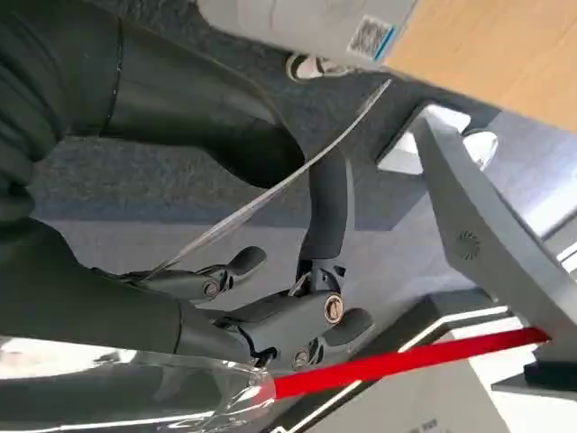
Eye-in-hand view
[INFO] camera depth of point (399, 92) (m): 1.33
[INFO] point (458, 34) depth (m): 0.29
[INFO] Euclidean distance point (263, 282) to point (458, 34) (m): 1.92
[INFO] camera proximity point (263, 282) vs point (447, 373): point (263, 282)
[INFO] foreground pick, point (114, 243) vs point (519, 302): point (519, 302)
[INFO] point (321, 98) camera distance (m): 1.24
